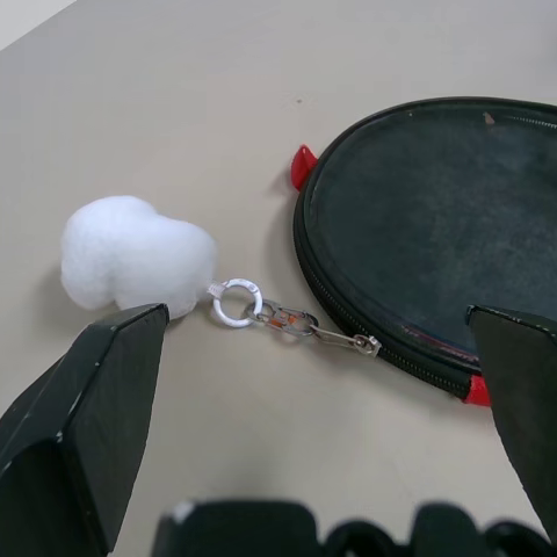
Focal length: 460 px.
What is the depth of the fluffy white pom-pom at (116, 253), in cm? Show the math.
Real size ≈ 6.1 cm
Endpoints: (62, 248), (214, 263)
Size in pixels = √((214 - 62)² + (263 - 248)²) = 153 px
Depth = focal length · real size / size in pixels = 460 · 6.1 / 153 = 18.3 cm
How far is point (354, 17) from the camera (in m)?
0.337
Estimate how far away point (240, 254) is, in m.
0.218
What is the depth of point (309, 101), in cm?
28.0
